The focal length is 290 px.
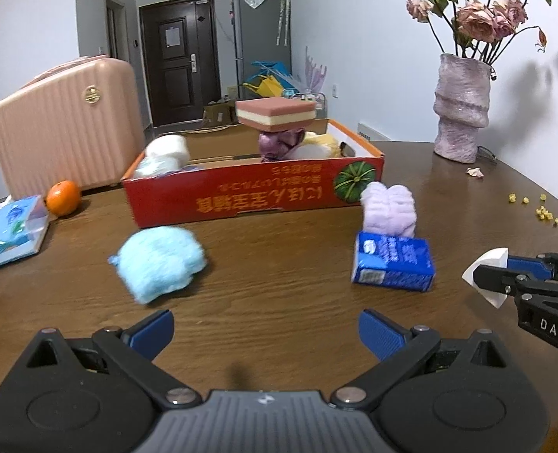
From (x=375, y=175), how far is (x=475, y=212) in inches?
7.13

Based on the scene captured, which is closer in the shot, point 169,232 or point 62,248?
point 169,232

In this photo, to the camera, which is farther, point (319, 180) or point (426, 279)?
point (319, 180)

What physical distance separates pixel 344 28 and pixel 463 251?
166.4cm

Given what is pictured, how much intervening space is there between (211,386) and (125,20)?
14.505 feet

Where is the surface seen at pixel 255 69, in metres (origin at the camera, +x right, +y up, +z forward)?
(-0.226, 1.604, 2.643)

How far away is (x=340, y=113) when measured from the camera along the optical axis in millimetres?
1733

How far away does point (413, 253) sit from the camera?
0.254m

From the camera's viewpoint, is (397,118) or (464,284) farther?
(397,118)

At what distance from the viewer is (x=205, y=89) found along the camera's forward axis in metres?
4.206

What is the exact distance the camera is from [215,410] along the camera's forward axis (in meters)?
0.052

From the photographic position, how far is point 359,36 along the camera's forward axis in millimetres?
1272

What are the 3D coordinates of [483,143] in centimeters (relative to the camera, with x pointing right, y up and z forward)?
(60.2, 25.1, 67.4)

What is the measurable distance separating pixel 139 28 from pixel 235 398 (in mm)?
5042

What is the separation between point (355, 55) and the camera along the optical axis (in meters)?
1.372

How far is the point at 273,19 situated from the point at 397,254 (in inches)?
118.49

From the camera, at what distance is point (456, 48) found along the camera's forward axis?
0.433 metres

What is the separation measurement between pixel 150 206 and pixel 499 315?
1.332ft

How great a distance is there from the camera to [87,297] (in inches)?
9.62

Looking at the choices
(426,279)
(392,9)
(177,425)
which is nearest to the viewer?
(177,425)

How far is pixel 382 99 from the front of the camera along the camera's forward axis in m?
1.228

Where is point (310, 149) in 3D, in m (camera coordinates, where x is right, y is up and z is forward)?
(0.049, 0.118, 0.434)

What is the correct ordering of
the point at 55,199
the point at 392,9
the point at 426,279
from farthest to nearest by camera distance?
the point at 392,9 → the point at 55,199 → the point at 426,279
